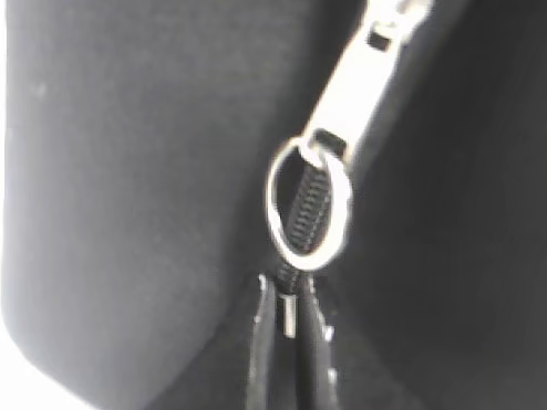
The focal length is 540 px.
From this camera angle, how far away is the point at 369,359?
3.38 inches

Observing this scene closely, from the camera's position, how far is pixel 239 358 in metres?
0.085

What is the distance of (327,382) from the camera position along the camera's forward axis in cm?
7.9

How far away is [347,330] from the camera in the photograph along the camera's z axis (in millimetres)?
94

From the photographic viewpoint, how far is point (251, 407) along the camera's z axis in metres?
0.073

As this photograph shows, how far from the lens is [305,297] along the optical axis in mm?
107

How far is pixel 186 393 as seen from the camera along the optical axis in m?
0.076
